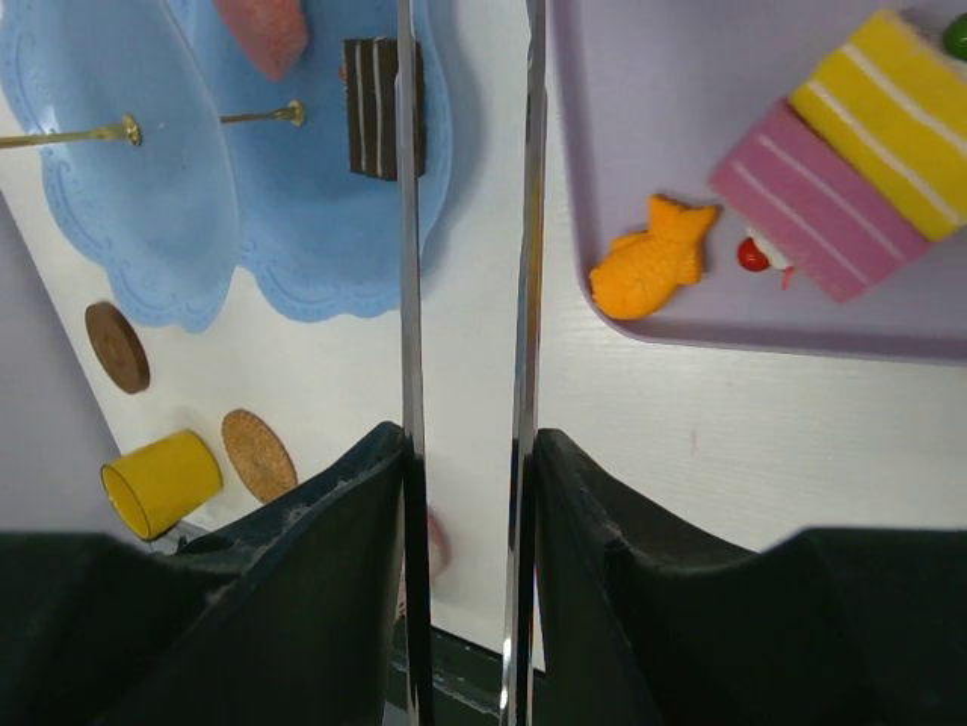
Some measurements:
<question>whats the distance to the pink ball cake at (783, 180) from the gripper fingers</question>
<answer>13.5 centimeters, roughly.</answer>
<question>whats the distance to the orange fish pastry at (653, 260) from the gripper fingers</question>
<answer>13.7 centimeters, roughly.</answer>
